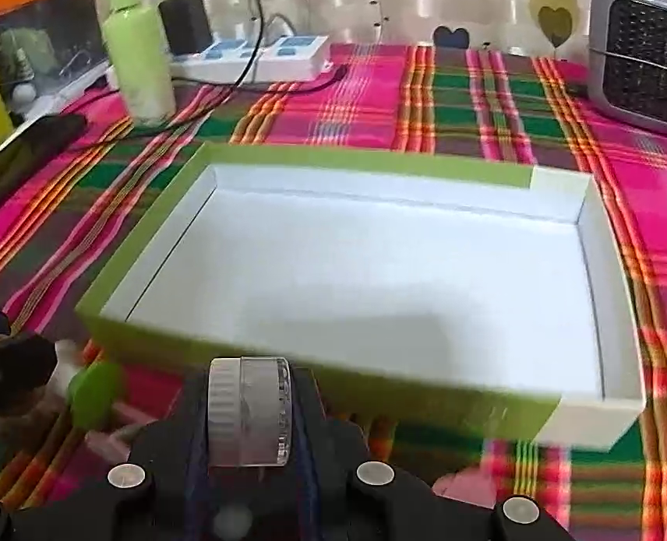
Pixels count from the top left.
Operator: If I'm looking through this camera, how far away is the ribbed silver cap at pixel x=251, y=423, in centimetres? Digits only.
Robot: 10
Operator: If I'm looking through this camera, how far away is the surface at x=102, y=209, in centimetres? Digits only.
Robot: 31
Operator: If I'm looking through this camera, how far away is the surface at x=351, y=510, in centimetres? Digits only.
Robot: 8
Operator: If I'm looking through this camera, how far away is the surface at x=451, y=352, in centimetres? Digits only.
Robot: 21
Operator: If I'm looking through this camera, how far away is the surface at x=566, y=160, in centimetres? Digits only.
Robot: 32
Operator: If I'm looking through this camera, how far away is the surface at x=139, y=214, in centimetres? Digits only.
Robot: 30
